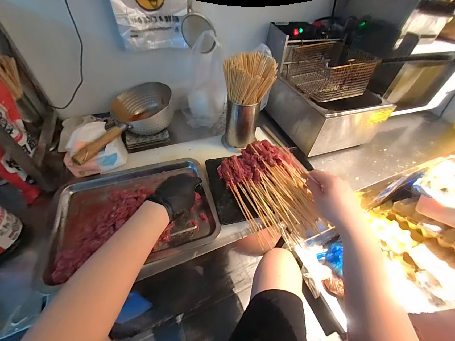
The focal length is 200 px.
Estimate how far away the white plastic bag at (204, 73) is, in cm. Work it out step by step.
Endpoints: (211, 31), (198, 127)
Physical span ≈ 31.5 cm
Span in the image = √((211 - 198)² + (127 - 31)²) = 97 px
Depth = focal length · physical span / span in the image = 200 · 31.5 / 97 = 64.9 cm
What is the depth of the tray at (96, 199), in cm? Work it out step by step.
Endpoints: (34, 277), (220, 226)
Physical span ≈ 45.6 cm
Span in the image = √((220 - 34)² + (277 - 226)²) = 193 px
Depth = focal length · physical span / span in the image = 200 · 45.6 / 193 = 47.3 cm
